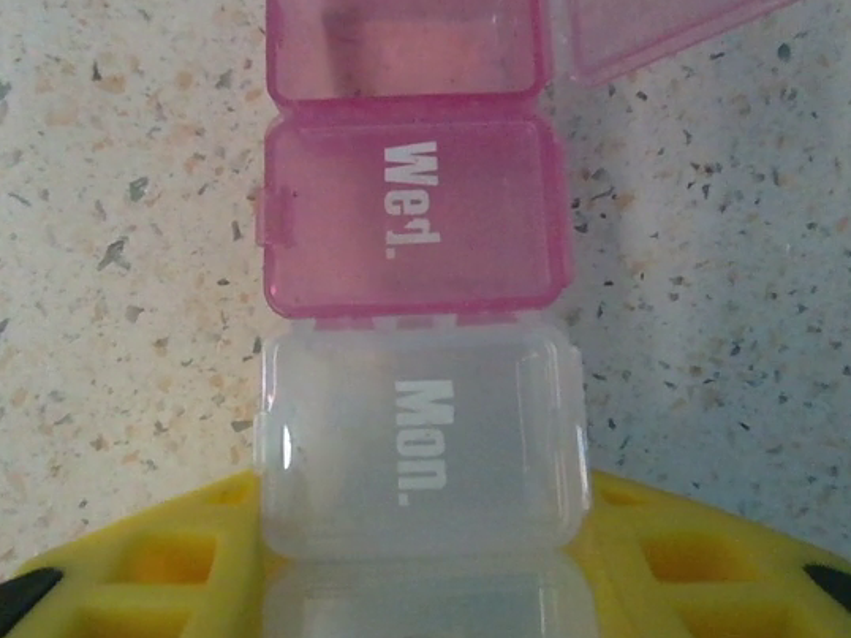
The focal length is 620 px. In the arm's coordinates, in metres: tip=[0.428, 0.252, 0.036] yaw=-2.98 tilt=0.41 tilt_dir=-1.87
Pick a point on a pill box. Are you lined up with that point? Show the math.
Pill box: pixel (410, 224)
Spot straight below the gripper: (429, 499)
Offset right in the picture: about -0.003 m
Offset up in the picture: about 0.041 m
Picture right, in the arm's axes = (cos(yaw), sin(yaw)) = (cos(-2.98), sin(-2.98)) = (-0.987, -0.161)
Picture up, in the arm's axes = (-sin(yaw), cos(yaw)) = (0.161, -0.987)
Move = offset right * picture right + offset up * picture up = -0.003 * (-0.987, -0.161) + 0.041 * (0.161, -0.987) = (0.010, -0.040) m
Target = tip + move = (0.428, 0.252) + (0.010, -0.040) = (0.438, 0.212) m
Length of the move = sqrt(0.010^2 + (-0.040)^2) = 0.041 m
Lined up (within 0.02 m)? 0.041 >= 0.02, so no
